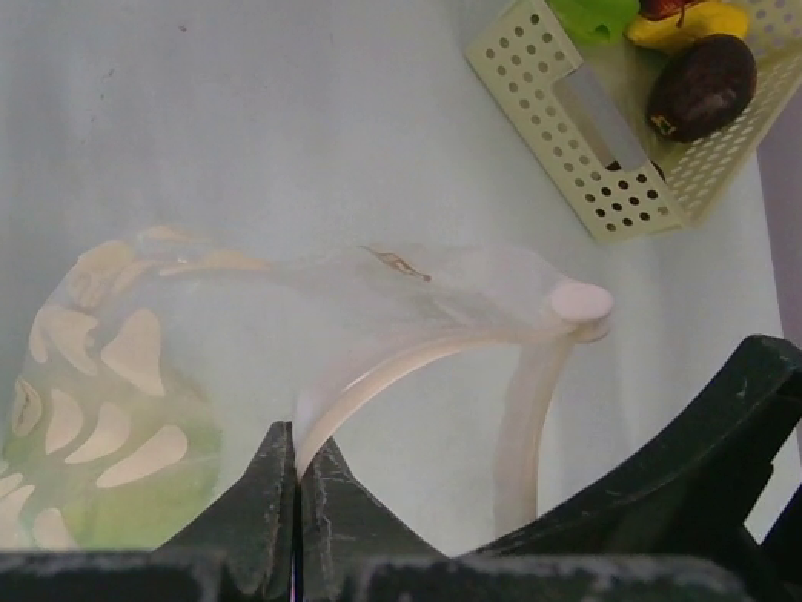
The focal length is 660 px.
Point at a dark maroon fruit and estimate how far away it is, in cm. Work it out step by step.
Pixel: (704, 88)
Edge pixels: (678, 54), (725, 124)
Size in pixels = √((725 - 678)² + (124 - 54)²) = 84 px
Actual size ≈ 7.0 cm
Depth = focal length · actual size / size in pixels = 660 · 7.0 / 84 = 55.0 cm
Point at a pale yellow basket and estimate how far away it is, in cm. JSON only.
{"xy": [569, 91], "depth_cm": 45.7}
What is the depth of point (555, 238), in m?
0.518
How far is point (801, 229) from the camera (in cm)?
67.3
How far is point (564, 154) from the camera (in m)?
0.494
